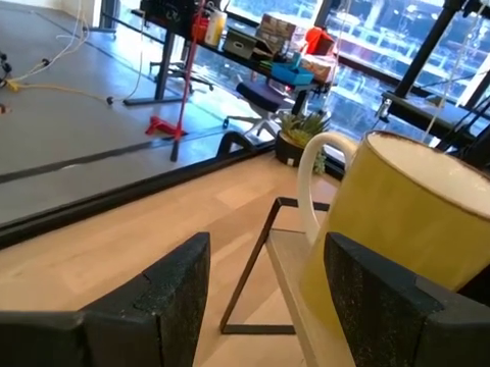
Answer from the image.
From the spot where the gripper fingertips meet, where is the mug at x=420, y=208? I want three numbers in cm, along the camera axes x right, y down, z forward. (7.4, -0.9, 4.0)
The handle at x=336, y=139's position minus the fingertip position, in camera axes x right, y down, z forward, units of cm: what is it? (5.4, -5.0, 10.2)
